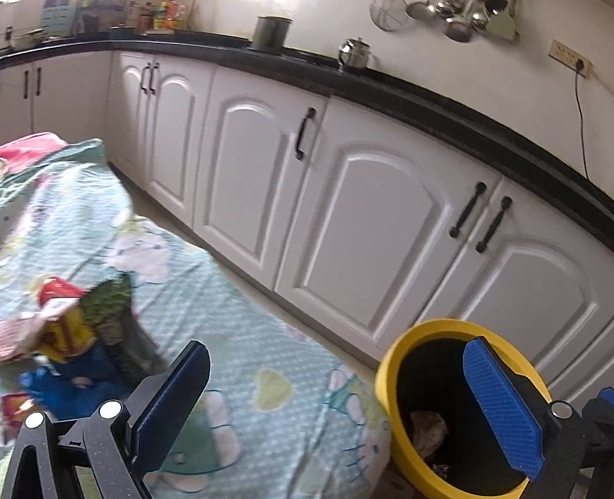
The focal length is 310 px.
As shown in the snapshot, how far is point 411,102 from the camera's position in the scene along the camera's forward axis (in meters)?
0.530

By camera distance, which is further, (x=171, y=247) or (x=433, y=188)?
(x=433, y=188)

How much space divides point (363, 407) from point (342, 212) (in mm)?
550

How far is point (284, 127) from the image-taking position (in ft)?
2.402

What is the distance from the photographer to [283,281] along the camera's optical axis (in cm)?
93.1

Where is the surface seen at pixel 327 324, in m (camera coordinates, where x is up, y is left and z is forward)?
(-0.218, -0.059, 0.897)

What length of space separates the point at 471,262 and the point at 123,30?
77.25 inches

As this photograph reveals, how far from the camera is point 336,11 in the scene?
1.038 m

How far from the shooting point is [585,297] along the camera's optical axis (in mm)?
450

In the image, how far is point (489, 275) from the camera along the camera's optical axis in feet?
1.884

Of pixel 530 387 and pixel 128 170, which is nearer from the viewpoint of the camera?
pixel 530 387

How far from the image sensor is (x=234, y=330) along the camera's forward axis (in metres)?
0.250

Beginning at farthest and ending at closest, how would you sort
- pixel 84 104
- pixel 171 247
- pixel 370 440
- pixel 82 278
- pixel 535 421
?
pixel 84 104
pixel 171 247
pixel 82 278
pixel 370 440
pixel 535 421

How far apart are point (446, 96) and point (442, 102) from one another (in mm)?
35

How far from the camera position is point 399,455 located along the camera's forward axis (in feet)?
0.777

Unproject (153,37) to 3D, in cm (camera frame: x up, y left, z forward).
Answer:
(85.0, 63.4, 93.1)

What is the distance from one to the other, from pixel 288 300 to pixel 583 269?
844mm

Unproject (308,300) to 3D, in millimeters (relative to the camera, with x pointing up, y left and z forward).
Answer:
(-148, -4, 902)

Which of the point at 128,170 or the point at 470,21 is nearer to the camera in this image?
the point at 470,21

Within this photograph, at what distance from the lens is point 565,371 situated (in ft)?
1.689

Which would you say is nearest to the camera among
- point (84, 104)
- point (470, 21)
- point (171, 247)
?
point (171, 247)

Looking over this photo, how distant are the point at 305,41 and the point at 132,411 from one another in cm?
146.7

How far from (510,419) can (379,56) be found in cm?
128.3
